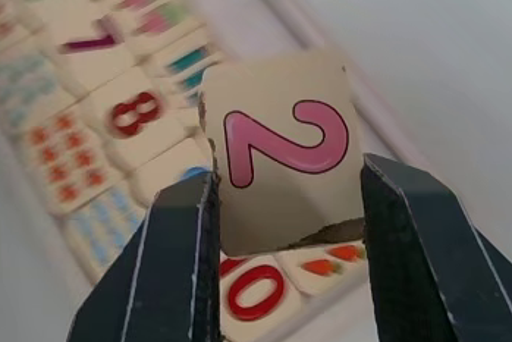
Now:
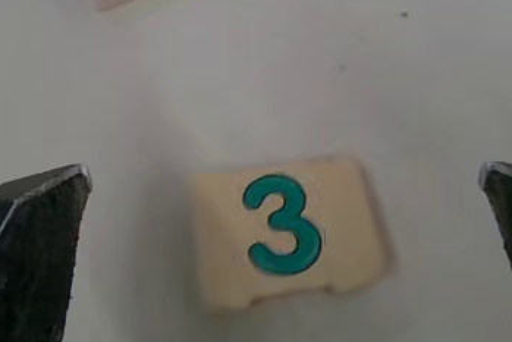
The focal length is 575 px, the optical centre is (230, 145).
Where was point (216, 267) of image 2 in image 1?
out of view
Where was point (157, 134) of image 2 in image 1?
out of view
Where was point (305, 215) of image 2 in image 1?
out of view
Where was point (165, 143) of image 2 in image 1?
out of view
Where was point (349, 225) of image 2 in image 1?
out of view
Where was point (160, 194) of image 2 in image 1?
out of view
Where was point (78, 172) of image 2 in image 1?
out of view
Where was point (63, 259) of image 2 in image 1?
on the gripper
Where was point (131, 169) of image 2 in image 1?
out of view
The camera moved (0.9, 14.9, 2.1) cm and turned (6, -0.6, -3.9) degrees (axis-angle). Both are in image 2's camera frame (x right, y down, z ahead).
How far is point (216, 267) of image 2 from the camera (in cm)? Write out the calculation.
Match in image 1: out of view, so can't triangulate
Depth ~ 11.3 cm
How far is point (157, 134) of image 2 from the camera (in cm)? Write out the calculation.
Match in image 1: out of view, so can't triangulate
Depth ~ 12.9 cm
